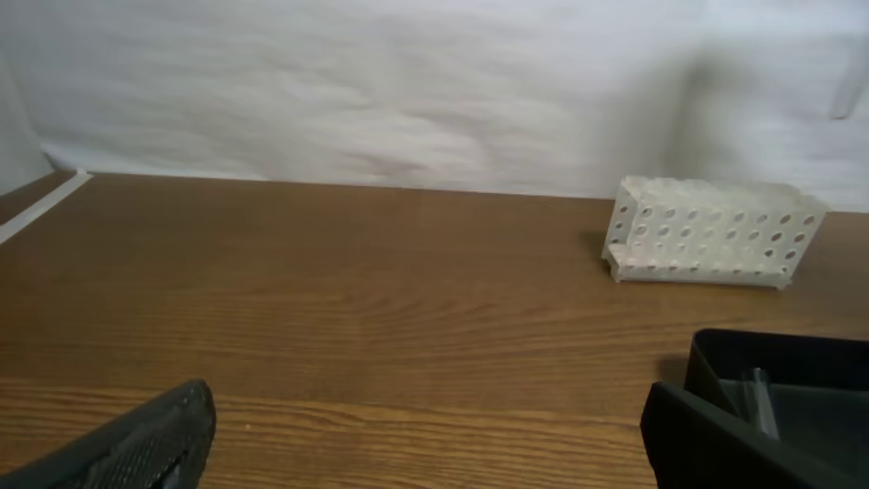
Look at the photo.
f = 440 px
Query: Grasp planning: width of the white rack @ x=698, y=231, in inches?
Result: 4.0 inches.
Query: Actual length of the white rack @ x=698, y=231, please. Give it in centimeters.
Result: 19.1 centimeters.
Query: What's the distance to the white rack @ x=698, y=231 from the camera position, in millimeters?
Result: 435 millimeters.
